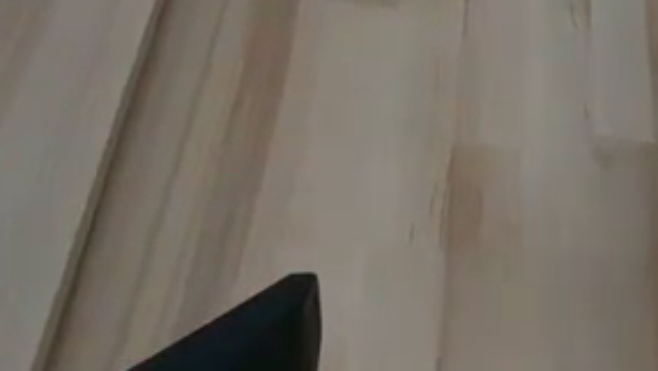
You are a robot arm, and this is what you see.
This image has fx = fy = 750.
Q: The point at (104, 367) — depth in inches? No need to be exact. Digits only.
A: 16
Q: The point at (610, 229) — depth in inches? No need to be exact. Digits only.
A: 17
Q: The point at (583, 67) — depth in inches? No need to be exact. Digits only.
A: 19
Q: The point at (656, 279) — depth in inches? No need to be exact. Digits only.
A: 16
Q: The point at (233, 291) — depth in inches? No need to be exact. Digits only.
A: 17
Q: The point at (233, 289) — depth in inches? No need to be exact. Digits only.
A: 17
